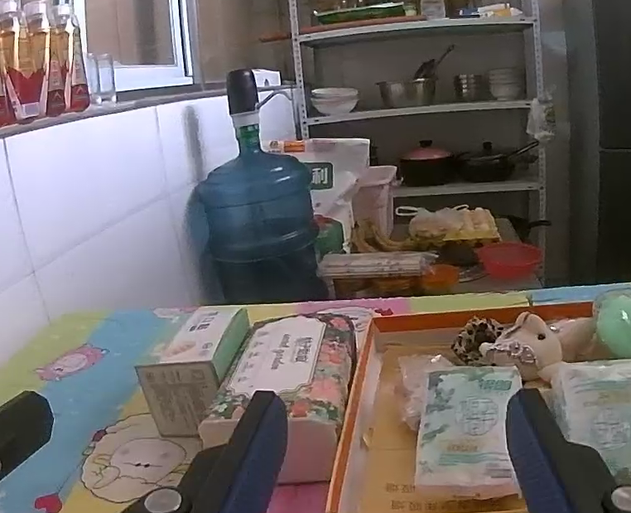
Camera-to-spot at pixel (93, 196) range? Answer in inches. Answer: 30.9
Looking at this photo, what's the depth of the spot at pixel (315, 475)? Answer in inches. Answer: 11.5
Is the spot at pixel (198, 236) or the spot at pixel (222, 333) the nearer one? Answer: spot at pixel (222, 333)
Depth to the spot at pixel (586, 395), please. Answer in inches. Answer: 9.4
